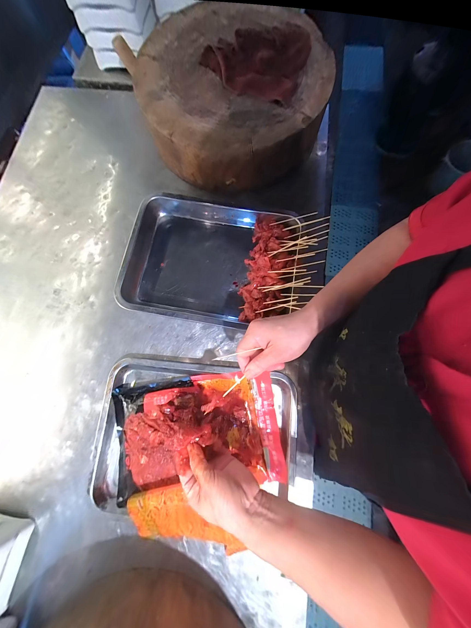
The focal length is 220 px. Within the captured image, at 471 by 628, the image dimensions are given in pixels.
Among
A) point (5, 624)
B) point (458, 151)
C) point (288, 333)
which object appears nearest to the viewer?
point (288, 333)

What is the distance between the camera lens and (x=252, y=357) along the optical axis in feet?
1.00

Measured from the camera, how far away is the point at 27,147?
55.8 centimetres

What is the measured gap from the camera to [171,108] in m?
0.42

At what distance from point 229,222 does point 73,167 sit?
411mm

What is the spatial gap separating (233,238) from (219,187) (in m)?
0.12

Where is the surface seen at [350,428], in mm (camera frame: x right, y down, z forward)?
(122, 122, 233)

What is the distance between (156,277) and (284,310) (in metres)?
0.28

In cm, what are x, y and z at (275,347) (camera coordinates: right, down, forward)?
(5.0, 4.2, 27.3)

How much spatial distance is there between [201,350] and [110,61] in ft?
2.48

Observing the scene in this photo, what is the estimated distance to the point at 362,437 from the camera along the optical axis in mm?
212

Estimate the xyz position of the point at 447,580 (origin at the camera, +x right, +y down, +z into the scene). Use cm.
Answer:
(14.4, 18.1, 14.9)

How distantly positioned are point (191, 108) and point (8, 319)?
22.15 inches

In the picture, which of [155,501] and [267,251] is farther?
[267,251]

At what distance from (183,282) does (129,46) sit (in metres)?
0.55

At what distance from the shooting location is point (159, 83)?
432 millimetres

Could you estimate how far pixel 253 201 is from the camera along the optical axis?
511mm

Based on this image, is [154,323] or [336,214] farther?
[336,214]

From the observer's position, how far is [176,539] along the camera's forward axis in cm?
36.7

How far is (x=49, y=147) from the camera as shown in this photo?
549 mm

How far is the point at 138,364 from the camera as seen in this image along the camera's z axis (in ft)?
1.37

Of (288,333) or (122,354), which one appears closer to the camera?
(288,333)

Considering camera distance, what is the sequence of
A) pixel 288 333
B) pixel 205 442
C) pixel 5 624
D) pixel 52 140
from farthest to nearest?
pixel 52 140, pixel 5 624, pixel 205 442, pixel 288 333
